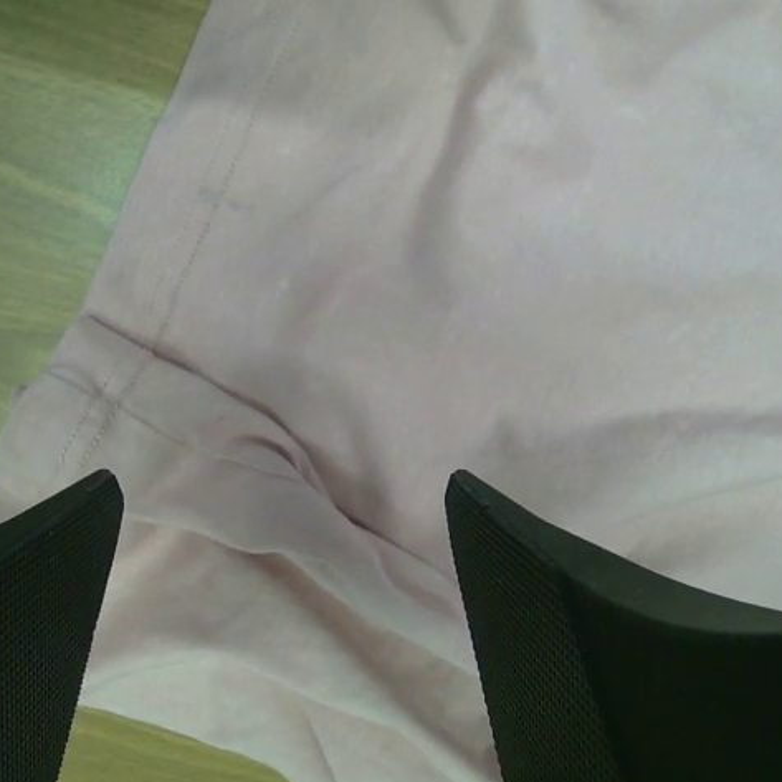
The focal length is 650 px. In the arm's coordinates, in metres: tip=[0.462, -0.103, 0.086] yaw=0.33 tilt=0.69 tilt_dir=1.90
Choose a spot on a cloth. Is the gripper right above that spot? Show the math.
Cloth: pixel (510, 240)
Where the gripper would land: (288, 424)
Error right in the picture ≈ 0.070 m
Error up in the picture ≈ 0.059 m
Picture right, in the arm's axes = (cos(yaw), sin(yaw)) = (cos(0.33), sin(0.33)) = (0.946, 0.324)
Picture up, in the arm's axes = (-sin(yaw), cos(yaw)) = (-0.324, 0.946)
Move = error right × picture right + error up × picture up = 0.070 × (0.946, 0.324) + 0.059 × (-0.324, 0.946) = (0.047, 0.078) m
New position = tip + move = (0.462, -0.103) + (0.047, 0.078) = (0.509, -0.025) m
Length of the move = √(0.047² + 0.078²) = 0.091 m
Lined up (within 0.02 m)? 0.091 ≥ 0.02, so no
